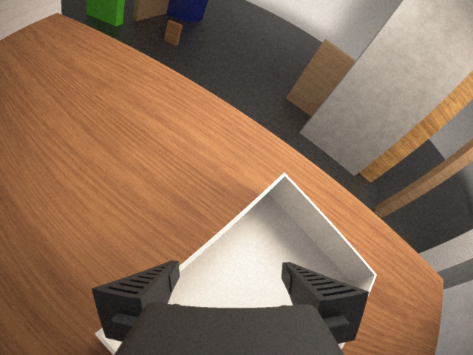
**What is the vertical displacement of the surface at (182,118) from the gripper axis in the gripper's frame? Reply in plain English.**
The vertical component of the surface at (182,118)'s offset from the gripper axis, in the wrist image, is 12.6 cm up.

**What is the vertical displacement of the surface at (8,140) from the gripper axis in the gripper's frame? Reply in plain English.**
The vertical component of the surface at (8,140)'s offset from the gripper axis, in the wrist image, is 10.0 cm up.

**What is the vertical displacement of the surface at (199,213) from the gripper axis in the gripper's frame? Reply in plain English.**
The vertical component of the surface at (199,213)'s offset from the gripper axis, in the wrist image, is 1.8 cm up.

